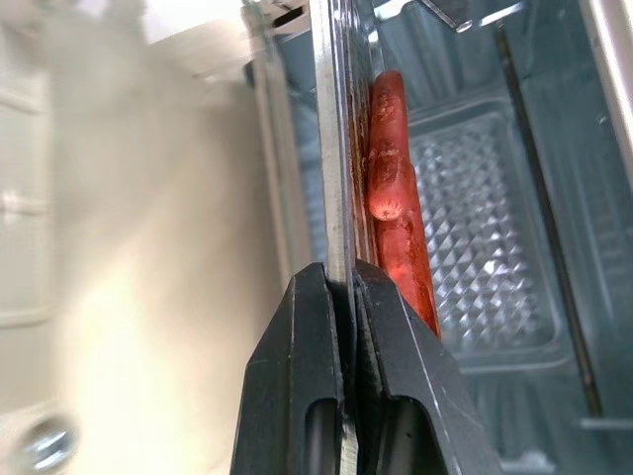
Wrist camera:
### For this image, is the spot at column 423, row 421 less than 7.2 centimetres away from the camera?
Yep

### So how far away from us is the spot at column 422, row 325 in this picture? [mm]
I'd estimate 68 millimetres.

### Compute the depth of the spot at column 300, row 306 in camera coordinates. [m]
I'd say 0.072 metres.

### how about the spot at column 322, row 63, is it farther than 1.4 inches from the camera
Yep

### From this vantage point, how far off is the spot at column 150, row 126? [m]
I'd say 0.216 metres.

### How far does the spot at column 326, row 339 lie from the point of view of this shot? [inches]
I'd say 2.6 inches.

